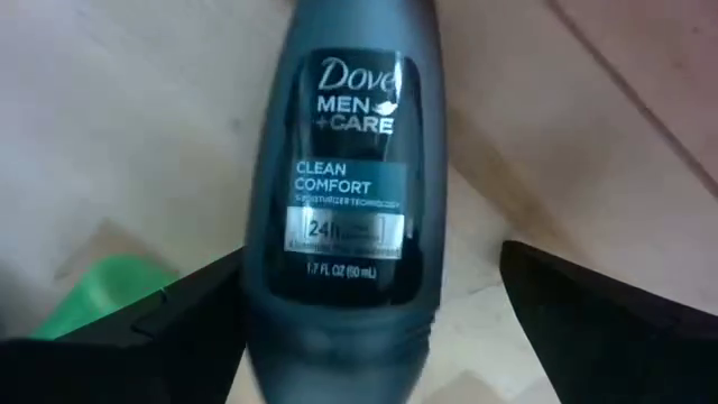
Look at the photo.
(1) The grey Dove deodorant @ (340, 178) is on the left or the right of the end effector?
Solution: left
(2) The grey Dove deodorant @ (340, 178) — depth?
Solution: 0.077 m
